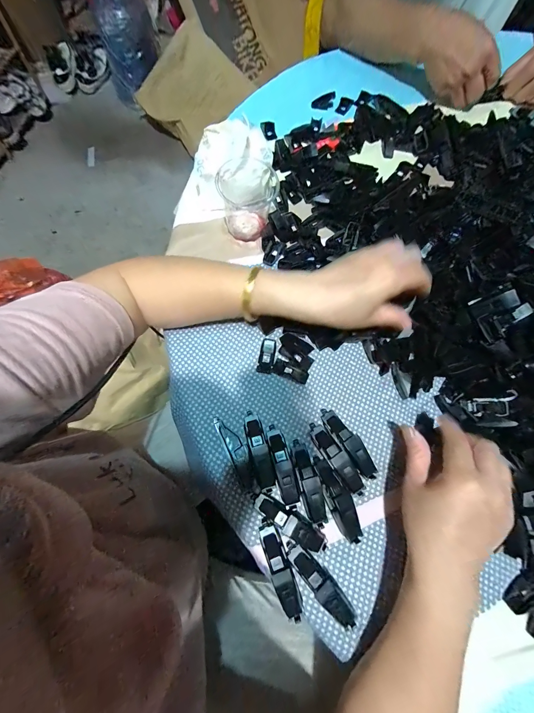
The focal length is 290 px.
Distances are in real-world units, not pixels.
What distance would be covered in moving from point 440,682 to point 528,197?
0.517m

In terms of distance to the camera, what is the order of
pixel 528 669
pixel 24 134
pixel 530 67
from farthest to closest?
pixel 24 134 > pixel 530 67 > pixel 528 669

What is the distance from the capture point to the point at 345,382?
13.22 inches

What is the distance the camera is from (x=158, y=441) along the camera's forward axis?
0.428m

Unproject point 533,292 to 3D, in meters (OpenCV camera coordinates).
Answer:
(0.283, -0.067, 0.308)

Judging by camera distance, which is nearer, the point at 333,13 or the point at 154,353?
the point at 333,13

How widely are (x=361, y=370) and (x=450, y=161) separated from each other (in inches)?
14.76

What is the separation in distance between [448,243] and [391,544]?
1.111 feet

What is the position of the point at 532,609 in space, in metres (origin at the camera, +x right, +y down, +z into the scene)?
(0.241, 0.230, 0.264)

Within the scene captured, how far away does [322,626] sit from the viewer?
259 millimetres

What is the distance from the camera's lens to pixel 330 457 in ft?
0.986

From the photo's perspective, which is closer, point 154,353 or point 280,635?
point 280,635

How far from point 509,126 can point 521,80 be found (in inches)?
4.85

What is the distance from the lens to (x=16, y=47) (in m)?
1.613

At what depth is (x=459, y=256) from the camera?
1.111 feet

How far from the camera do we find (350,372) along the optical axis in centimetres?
34.0

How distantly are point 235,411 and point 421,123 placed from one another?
55.4 cm

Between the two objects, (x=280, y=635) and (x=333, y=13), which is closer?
(x=280, y=635)

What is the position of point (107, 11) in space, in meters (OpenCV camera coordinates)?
(-0.788, -1.703, 1.433)

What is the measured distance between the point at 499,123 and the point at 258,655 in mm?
845

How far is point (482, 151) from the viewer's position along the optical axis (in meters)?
0.442

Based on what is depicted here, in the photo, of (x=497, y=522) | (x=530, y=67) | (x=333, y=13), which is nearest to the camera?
(x=497, y=522)

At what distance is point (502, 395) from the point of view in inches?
11.76
